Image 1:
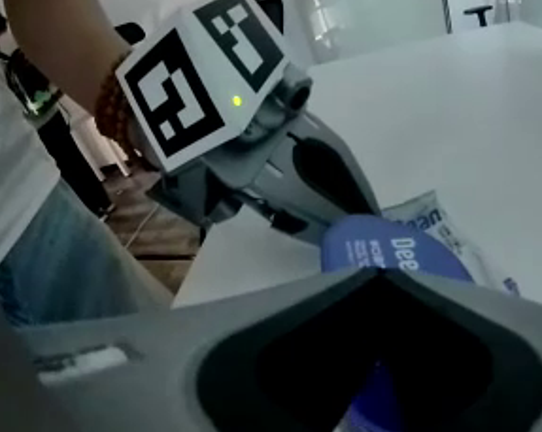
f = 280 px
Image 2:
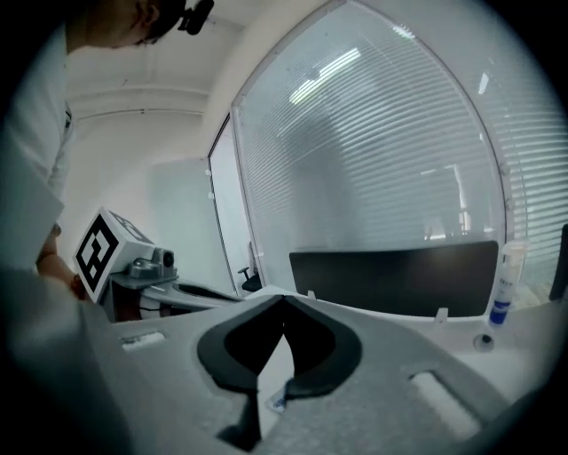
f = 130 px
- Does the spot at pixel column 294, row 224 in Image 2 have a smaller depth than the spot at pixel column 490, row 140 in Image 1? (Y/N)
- N.
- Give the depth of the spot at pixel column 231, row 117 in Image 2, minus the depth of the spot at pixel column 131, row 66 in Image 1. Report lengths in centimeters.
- 69.3 centimeters.
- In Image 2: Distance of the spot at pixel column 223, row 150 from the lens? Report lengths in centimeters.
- 117.0 centimeters.
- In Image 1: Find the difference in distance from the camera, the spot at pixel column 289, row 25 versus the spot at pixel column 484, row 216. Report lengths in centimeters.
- 130.6 centimeters.
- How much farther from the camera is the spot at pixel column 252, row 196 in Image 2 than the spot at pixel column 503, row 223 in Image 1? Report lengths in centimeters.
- 66.4 centimeters.
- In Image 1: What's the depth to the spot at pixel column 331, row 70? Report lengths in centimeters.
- 56.8 centimeters.
